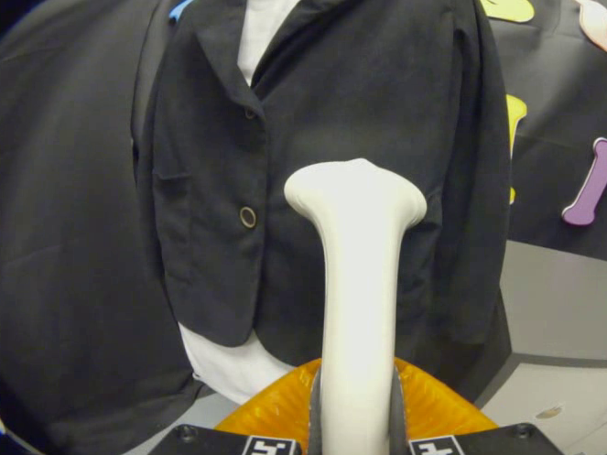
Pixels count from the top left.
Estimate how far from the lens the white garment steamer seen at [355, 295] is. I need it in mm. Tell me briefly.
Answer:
I'd estimate 122 mm.
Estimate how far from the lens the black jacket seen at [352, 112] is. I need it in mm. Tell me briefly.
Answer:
I'd estimate 252 mm.
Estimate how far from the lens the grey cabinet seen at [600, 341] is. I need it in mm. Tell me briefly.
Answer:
I'd estimate 144 mm.
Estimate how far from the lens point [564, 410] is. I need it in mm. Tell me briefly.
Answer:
I'd estimate 151 mm.
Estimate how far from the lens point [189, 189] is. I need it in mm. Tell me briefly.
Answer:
I'd estimate 324 mm.
